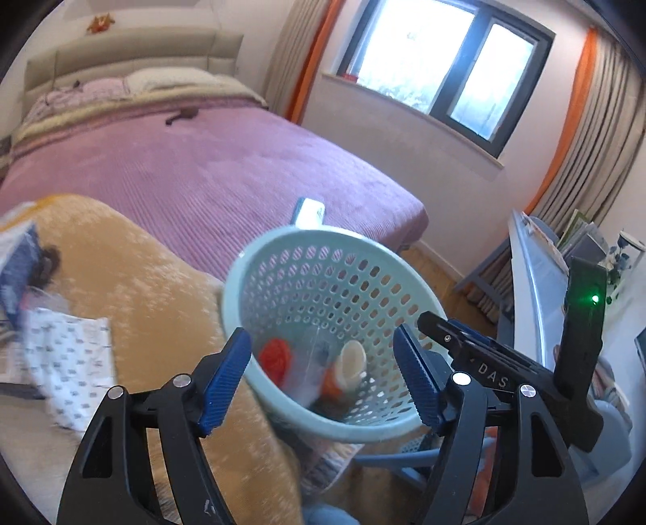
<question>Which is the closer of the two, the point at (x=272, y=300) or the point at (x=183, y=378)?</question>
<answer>the point at (x=183, y=378)</answer>
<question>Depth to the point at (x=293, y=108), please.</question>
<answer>roughly 191.7 cm</answer>
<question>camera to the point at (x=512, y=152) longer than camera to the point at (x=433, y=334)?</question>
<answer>yes</answer>
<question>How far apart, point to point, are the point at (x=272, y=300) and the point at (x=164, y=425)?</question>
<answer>roughly 29.6 cm</answer>
